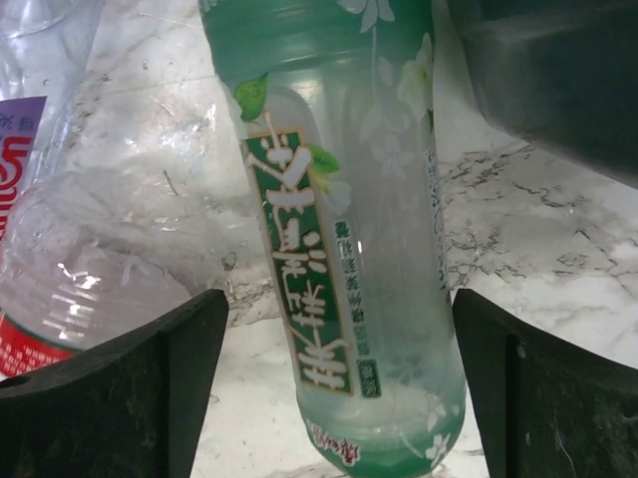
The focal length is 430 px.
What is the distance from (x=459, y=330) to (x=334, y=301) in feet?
0.146

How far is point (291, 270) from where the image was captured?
12.9 cm

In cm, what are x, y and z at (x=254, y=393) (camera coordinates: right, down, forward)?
(-3.0, 7.4, 21.0)

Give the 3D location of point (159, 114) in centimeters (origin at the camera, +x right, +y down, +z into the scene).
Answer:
(-6.0, -4.7, 17.0)

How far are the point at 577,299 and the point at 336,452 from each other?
0.131m

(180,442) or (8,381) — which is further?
(180,442)

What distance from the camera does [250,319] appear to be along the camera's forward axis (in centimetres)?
19.7

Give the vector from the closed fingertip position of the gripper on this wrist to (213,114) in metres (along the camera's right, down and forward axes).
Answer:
(-0.047, -0.067, 0.020)

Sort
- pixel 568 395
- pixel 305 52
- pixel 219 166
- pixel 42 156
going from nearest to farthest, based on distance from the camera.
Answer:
pixel 568 395 < pixel 305 52 < pixel 42 156 < pixel 219 166

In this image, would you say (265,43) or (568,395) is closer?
(568,395)

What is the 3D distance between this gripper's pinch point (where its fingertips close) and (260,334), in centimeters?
6.4

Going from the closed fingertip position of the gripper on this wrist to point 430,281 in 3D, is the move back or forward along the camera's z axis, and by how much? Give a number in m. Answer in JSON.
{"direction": "back", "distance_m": 0.022}

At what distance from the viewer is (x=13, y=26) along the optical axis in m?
0.161

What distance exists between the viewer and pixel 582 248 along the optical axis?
0.183 metres

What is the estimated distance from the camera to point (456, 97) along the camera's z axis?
164 millimetres

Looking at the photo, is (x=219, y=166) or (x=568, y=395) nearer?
(x=568, y=395)

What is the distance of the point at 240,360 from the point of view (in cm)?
20.4

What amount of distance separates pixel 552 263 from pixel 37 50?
222 millimetres

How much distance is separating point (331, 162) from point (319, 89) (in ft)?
0.060

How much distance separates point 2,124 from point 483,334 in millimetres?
146

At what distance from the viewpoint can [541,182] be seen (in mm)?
174

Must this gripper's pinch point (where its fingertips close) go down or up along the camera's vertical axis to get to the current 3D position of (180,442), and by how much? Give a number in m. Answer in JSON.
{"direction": "down", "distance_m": 0.032}

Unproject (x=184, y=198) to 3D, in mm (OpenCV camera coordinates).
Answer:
(-54, -16, 180)

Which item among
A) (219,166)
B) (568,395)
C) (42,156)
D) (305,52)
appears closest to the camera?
(568,395)

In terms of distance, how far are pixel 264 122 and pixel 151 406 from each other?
0.072m

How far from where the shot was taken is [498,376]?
0.101 metres

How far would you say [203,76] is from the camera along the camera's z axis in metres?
0.165
